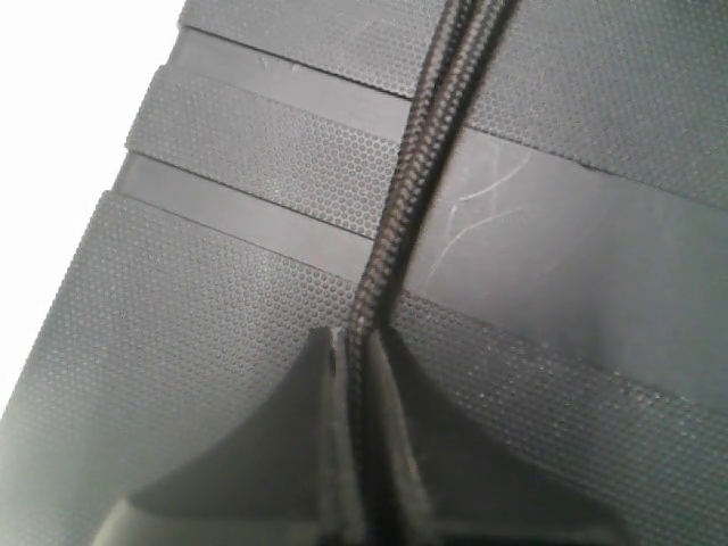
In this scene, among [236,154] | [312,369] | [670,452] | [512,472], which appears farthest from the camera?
[236,154]

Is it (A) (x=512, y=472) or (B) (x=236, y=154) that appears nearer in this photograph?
(A) (x=512, y=472)

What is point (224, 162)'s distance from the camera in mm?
146

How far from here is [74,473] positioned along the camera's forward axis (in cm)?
14.5

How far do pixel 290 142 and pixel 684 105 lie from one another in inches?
3.75

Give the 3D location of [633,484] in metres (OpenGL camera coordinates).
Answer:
(0.059, -0.052, -0.124)

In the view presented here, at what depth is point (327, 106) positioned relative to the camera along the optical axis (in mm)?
145

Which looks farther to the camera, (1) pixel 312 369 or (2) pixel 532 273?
(2) pixel 532 273

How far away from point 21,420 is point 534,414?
132 mm

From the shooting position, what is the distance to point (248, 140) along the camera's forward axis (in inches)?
5.75

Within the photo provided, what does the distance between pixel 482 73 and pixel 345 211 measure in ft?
0.16

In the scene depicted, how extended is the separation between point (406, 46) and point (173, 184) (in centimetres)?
7.0

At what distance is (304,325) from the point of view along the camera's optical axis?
0.14 m

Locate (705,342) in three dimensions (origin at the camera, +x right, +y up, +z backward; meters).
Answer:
(0.076, -0.021, -0.126)

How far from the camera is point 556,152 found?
13.5 cm

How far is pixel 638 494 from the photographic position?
4.86 inches

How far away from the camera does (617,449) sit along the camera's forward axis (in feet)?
0.41

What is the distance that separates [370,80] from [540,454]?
99mm

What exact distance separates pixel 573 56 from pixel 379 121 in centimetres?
5.0

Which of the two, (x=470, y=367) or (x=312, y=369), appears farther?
(x=470, y=367)

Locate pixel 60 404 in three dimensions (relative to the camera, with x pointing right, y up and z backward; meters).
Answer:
(-0.079, -0.041, -0.148)

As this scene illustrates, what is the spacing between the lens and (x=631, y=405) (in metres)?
0.13

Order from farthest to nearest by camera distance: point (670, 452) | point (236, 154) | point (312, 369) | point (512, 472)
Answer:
point (236, 154) → point (670, 452) → point (312, 369) → point (512, 472)
